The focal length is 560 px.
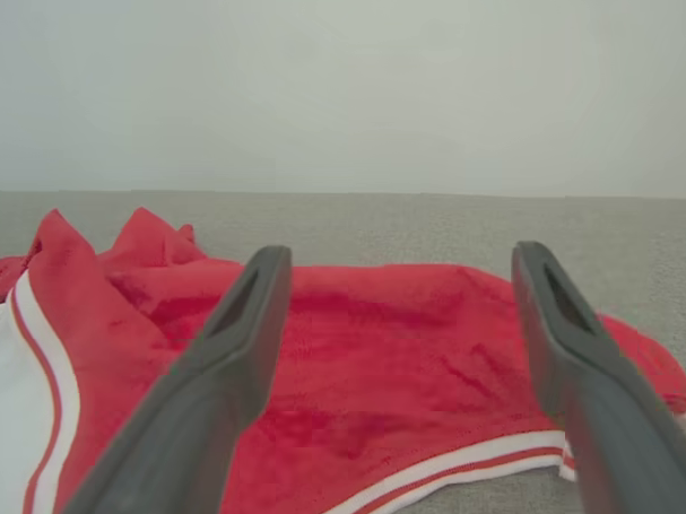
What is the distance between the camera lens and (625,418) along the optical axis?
2.75 inches

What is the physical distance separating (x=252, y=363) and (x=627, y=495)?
5.7cm

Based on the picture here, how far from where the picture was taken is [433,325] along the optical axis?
0.837ft

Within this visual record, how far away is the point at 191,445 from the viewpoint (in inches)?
2.97

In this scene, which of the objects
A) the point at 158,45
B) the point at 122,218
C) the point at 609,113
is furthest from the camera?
the point at 158,45

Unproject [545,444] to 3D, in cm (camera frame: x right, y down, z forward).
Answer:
(8.6, 8.0, 22.7)

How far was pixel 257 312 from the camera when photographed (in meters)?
0.10

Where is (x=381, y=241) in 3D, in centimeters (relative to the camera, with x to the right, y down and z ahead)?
(2.9, -1.2, 40.4)

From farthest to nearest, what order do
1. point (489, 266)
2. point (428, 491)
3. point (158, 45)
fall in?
point (158, 45)
point (489, 266)
point (428, 491)

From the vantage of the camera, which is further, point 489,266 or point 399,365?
point 489,266

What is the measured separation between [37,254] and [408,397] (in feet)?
0.64

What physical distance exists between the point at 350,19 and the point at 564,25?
0.22 meters

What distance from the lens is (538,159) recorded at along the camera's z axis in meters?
0.61

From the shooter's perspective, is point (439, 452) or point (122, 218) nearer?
point (439, 452)

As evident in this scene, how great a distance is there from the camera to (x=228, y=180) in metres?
0.69

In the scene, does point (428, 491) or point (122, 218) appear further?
point (122, 218)

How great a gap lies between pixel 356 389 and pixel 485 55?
0.45 m

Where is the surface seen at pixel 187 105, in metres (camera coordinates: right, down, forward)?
(-0.175, -0.173, 0.655)

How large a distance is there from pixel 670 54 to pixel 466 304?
46.7 centimetres

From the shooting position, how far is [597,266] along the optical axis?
0.35 metres

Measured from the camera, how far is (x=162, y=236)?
36.9cm

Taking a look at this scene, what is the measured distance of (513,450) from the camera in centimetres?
22.9

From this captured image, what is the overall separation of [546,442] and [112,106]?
24.39 inches
